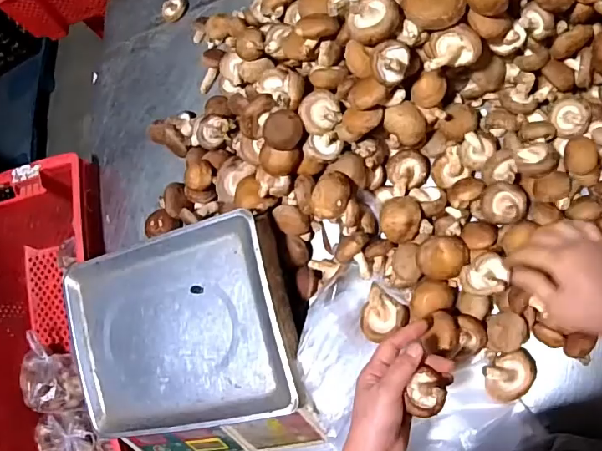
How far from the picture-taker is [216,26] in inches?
30.08

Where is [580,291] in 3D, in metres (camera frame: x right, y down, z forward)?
(0.245, 0.063, 0.408)

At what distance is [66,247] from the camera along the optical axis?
1006 millimetres

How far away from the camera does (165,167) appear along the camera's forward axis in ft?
2.620

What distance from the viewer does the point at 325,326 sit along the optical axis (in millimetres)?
607

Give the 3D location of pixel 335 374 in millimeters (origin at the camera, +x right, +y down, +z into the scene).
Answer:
(35, 175, 591)

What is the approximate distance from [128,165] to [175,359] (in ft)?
1.151

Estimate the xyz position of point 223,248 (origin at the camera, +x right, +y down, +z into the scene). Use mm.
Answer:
(-97, 28, 629)

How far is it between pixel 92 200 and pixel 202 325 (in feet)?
1.162

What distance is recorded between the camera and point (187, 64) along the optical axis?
0.822 meters

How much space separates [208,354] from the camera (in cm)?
62.8

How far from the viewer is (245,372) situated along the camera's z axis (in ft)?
1.993

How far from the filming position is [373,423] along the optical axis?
1.499ft

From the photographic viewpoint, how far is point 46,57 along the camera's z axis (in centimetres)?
206.7

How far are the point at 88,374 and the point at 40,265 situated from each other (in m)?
0.579
